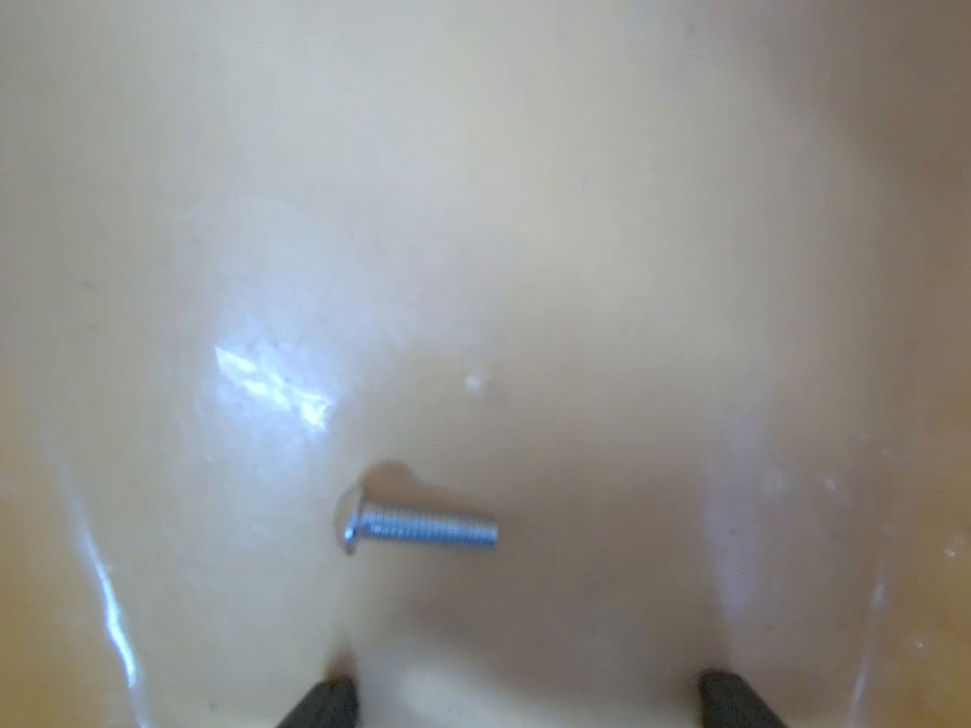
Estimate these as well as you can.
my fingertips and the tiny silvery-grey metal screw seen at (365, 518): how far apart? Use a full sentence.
The straight-line distance between the gripper tips and the tiny silvery-grey metal screw is 1.8 inches.
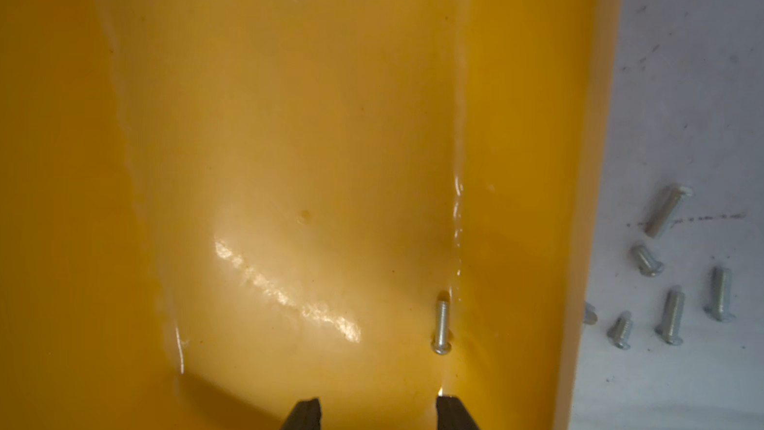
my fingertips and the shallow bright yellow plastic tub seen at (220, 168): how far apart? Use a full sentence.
The straight-line distance between the gripper tips and the shallow bright yellow plastic tub is 4.3 inches.
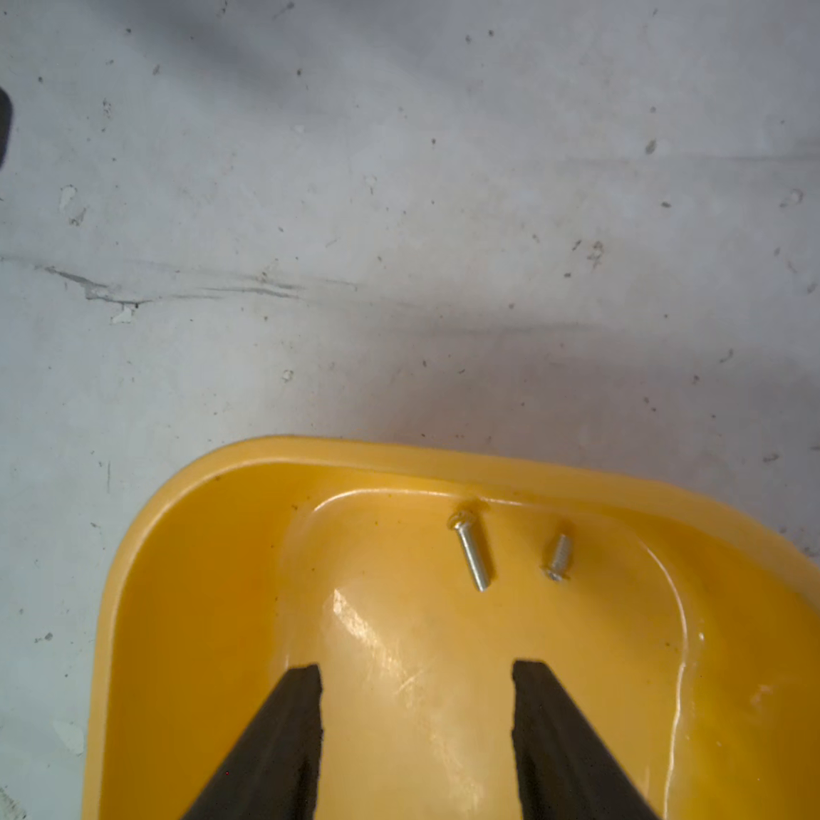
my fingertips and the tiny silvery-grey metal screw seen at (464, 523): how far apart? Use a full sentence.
The straight-line distance between the gripper tips and the tiny silvery-grey metal screw seen at (464, 523) is 2.5 inches.
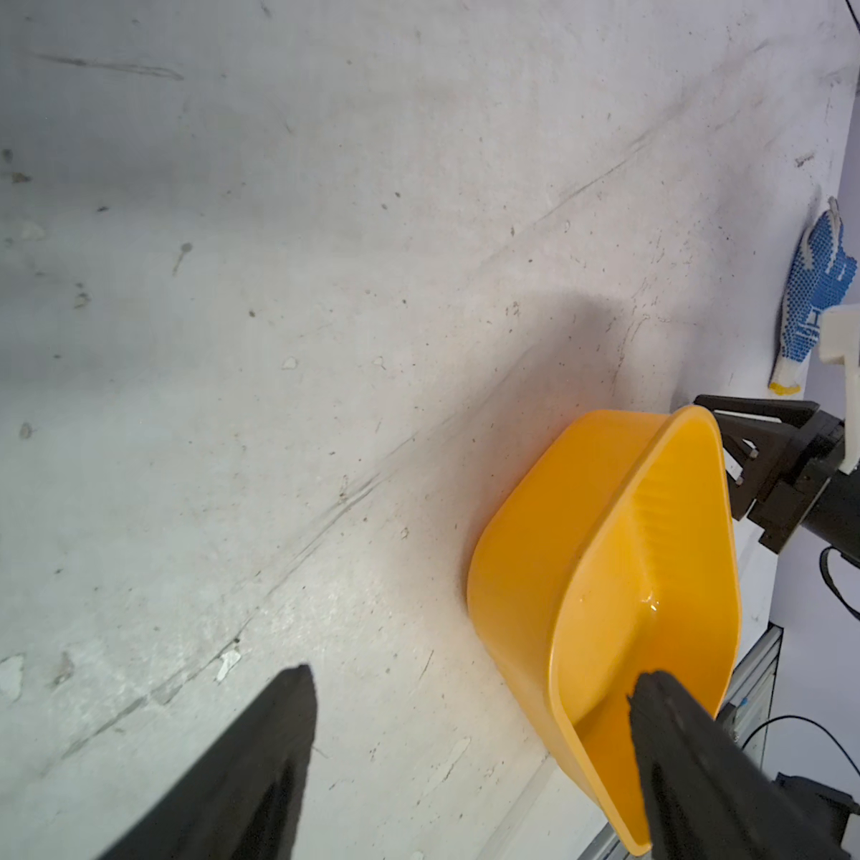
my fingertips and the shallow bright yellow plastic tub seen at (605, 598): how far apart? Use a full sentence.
The straight-line distance between the gripper tips and the shallow bright yellow plastic tub is 10.2 inches.
